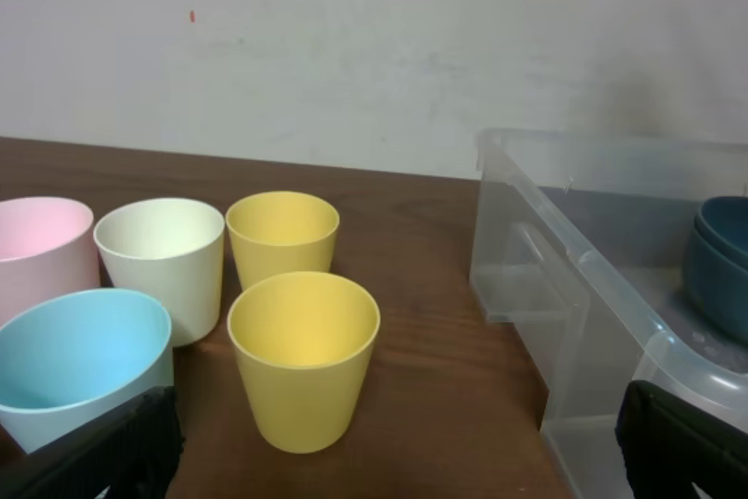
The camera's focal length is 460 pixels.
> Is the yellow cup at (304, 317) positioned less than 11cm from the arm's fingertips?
(A) Yes (B) No
B
> which way to nudge the arm for the pale white cup at (159, 235), left or right
(A) right (B) left
B
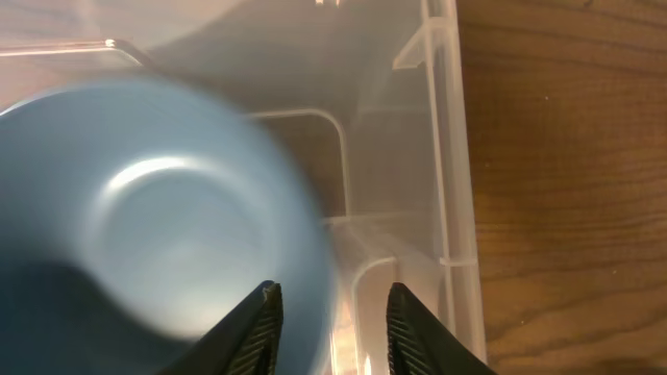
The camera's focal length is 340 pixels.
> Is the container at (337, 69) positioned less than 40cm from the arm's fingertips?
(A) Yes (B) No
A
